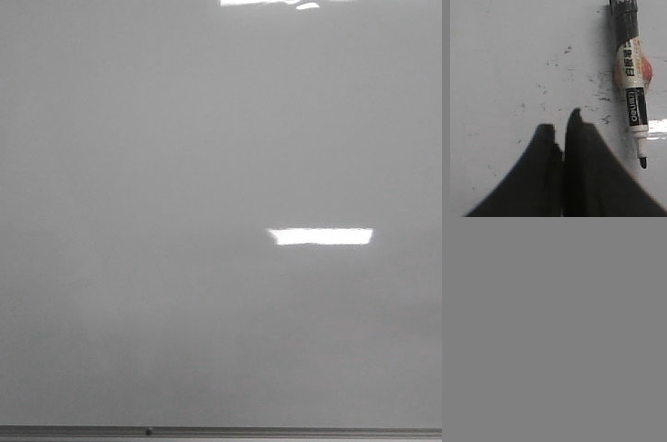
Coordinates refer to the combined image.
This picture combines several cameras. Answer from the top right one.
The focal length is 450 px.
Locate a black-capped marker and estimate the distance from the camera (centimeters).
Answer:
(630, 69), 33.0 centimeters

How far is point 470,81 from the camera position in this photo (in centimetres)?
36.7

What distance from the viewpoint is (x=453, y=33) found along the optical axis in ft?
1.222

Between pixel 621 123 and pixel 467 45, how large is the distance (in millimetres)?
141

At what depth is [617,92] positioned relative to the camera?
14.04 inches

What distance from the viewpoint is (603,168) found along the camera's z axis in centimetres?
9.9

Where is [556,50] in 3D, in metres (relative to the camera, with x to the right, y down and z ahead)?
(-0.002, -0.047, 0.364)

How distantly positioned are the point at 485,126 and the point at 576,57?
91mm

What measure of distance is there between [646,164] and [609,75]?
0.075 metres

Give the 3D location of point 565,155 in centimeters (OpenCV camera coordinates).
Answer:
(0.2, 1.3, 12.5)

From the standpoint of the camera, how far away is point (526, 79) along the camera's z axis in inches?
14.31

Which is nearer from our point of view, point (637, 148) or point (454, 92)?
point (637, 148)

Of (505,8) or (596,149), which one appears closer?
(596,149)

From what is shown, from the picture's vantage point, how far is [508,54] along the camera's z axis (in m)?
0.367

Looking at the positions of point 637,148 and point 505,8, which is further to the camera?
point 505,8

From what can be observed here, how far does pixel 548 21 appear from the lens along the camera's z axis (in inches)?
14.47

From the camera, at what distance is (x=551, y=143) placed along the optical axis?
4.48 inches

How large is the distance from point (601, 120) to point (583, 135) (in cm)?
24.5
